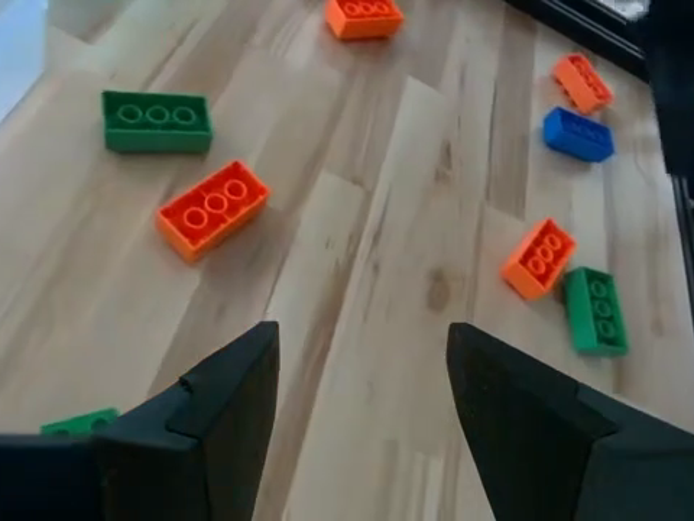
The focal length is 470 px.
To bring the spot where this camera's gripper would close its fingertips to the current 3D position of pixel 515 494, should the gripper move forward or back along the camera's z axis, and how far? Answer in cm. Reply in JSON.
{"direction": "back", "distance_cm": 3.0}

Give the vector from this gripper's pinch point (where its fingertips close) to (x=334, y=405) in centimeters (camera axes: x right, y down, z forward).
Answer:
(-1.3, 6.5, 16.3)

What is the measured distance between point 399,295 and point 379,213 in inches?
2.52

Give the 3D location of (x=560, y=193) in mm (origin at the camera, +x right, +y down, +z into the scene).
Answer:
(192, -61, 429)

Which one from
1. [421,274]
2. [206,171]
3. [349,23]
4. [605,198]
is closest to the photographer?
[206,171]

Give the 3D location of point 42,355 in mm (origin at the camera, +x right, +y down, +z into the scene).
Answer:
(-153, 48, 227)

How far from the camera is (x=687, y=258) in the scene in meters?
0.458

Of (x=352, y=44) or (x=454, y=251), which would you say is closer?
(x=454, y=251)

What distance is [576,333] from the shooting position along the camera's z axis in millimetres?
358

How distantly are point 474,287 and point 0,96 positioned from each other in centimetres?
32.3

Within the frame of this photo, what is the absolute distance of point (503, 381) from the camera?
3.23 inches

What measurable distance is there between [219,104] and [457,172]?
0.196 metres

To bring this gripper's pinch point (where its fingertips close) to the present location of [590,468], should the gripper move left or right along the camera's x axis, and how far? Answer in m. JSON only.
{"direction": "right", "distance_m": 0.026}

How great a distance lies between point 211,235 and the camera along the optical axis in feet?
0.868

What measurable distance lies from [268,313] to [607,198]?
353 mm

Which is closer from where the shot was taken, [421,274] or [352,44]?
[421,274]

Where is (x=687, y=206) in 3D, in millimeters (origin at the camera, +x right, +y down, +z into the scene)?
(353, -56, 496)

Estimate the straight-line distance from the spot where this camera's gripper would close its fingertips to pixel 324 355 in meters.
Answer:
0.179

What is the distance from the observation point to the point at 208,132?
0.295 m

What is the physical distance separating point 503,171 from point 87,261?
332 mm

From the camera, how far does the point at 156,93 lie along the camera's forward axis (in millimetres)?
289

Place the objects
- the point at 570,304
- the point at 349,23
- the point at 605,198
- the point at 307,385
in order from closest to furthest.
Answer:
1. the point at 307,385
2. the point at 570,304
3. the point at 349,23
4. the point at 605,198

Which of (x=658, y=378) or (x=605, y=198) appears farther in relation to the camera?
(x=605, y=198)

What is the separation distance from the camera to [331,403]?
272 mm

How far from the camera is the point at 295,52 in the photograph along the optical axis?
382mm

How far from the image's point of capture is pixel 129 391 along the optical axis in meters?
0.235

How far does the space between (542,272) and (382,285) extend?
12.5 cm
